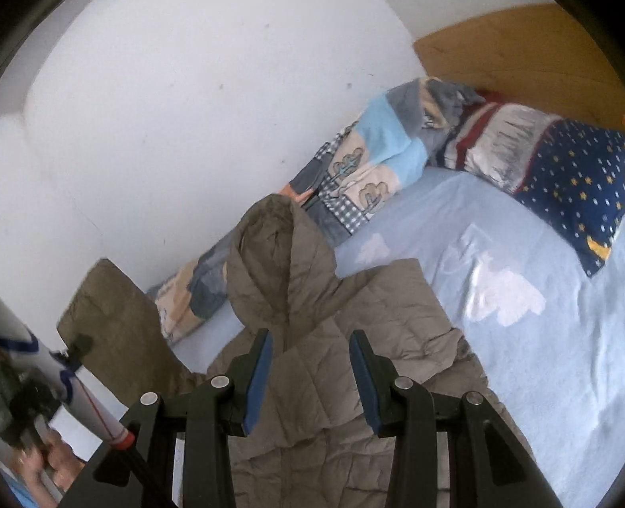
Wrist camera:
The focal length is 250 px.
(1) Depth-wise, which is further back, pixel 508,173 or the jacket at pixel 334,395?
Solution: Pixel 508,173.
(2) Estimate depth: pixel 213,124. Use centimeters. No need to be exact.
Solution: Around 89 centimeters.
(3) Taking depth into account, what's the distance between the jacket at pixel 334,395 and pixel 485,231, in centimeters? No need to be exact.
Solution: Around 38 centimeters.
(4) Tell me the distance between pixel 213,124 and pixel 159,191. Use centimeters. No need to be exact.
Solution: Around 42 centimeters.
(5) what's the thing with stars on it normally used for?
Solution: it's a pillow, normally used for resting your head on while lying down.
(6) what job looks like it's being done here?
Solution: handling or folding a jacket
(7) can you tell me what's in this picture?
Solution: a brownish hooded puffer jacket is spread out on a bed with a light blue sheet, with a patterned blanket and a pillow behind it and black gripper jaws in front.
